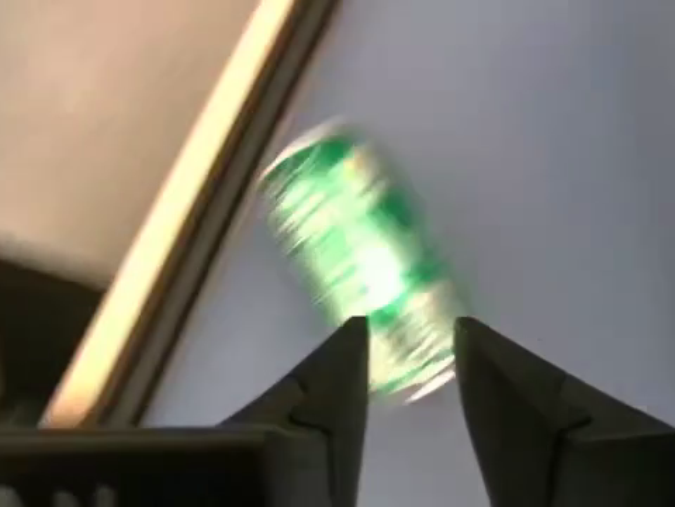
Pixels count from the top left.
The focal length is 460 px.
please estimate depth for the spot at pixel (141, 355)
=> About 24.9cm
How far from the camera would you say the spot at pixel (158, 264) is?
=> About 25.0cm
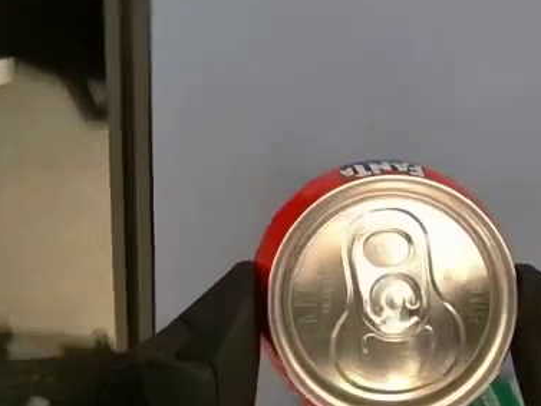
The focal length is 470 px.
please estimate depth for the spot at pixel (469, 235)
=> About 9.1cm
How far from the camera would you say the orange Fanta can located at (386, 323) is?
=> About 9.1cm
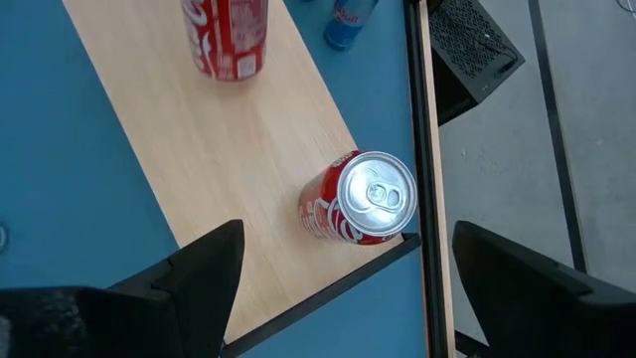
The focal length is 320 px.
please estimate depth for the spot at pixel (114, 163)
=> About 40.5cm
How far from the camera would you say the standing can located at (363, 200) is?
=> About 19.9cm
